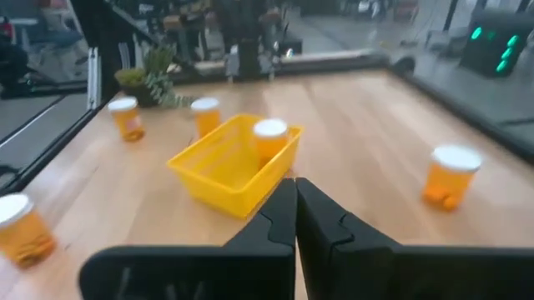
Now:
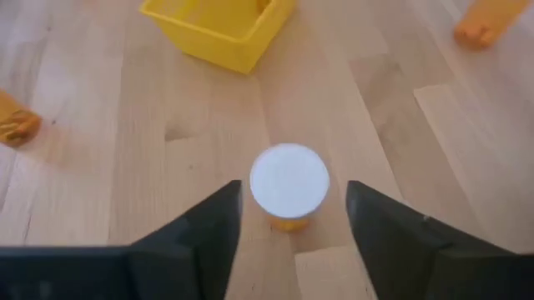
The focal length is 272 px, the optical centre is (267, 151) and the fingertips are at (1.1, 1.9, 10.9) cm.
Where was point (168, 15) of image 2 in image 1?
[188, 168]
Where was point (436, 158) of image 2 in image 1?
out of view
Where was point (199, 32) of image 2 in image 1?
[207, 182]
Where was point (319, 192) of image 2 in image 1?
out of view
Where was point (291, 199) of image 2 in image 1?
out of view
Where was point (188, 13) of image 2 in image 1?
[204, 168]
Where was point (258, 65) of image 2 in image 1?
[253, 210]
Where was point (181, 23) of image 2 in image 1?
[195, 176]
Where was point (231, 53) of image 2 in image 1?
[230, 201]
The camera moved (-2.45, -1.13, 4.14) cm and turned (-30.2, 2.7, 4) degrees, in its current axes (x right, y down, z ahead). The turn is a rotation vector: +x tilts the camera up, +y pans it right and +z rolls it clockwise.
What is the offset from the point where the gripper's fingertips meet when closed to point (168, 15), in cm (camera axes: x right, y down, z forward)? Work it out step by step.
Match in image 1: (188, 168)
Lens distortion: small
Corrected for the turn = (188, 168) rotated by (30.2, -2.7, -4) degrees = (160, 21)
Parallax in x = 160 - 168 = -8 px, too small to triangulate
Estimated depth ≈ 26.5 cm
Right of the camera ≈ -9.8 cm
Down from the camera ≈ -13.4 cm
Offset = (right, down, depth) - fingertips = (-9.8, -13.4, 26.5) - (1.1, 1.9, 10.9) = (-10.9, -15.3, 15.6) cm
Between the fingers? no
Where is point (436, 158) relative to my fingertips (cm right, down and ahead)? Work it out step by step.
Match in image 1: out of view, so can't triangulate
Estimated depth ≈ 23.3 cm
Right of the camera ≈ 14.6 cm
Down from the camera ≈ 0.7 cm
Offset = (right, down, depth) - fingertips = (14.6, 0.7, 23.3) - (1.1, 1.9, 10.9) = (13.5, -1.2, 12.4) cm
Between the fingers? no
